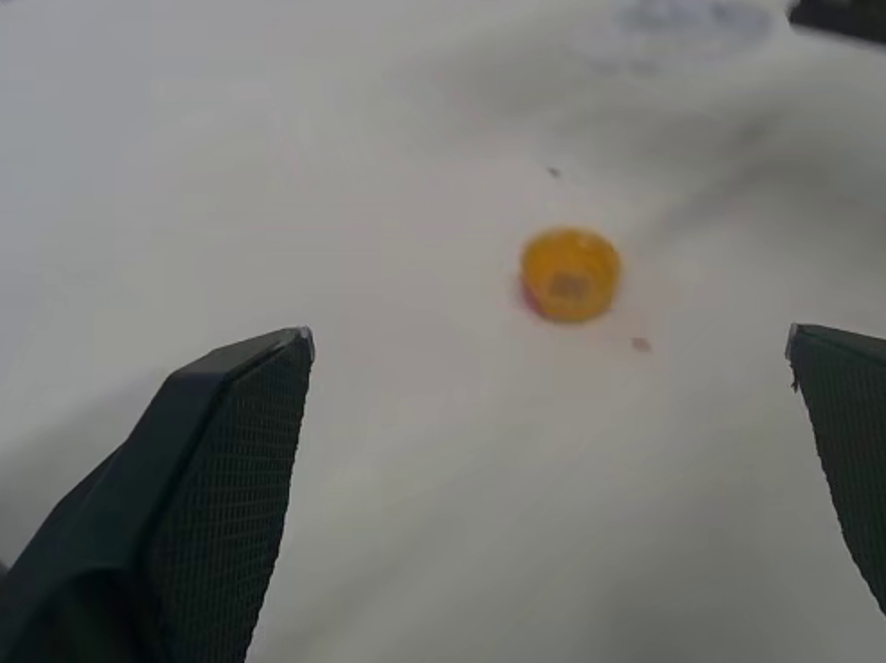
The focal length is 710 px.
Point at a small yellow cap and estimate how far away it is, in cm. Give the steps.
Location: (572, 274)
Opposite edges: (520, 275), (620, 275)
Size in the image = 620 − 520 = 100 px
Real size ≈ 2.9 cm
Depth = focal length × real size / size in the image = 710 × 2.9 / 100 = 20.6 cm
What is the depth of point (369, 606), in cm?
12.4
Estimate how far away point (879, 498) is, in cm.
8.0
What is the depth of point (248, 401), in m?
0.079
